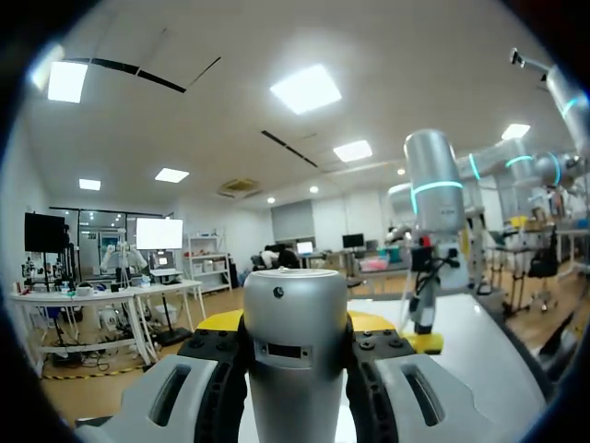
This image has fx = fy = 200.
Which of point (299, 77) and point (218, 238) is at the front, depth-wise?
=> Point (299, 77)
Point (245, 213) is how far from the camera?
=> 5.79 m
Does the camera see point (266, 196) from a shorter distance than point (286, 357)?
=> No
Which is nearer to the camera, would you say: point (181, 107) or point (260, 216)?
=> Point (181, 107)
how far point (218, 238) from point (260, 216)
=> 1.59 m
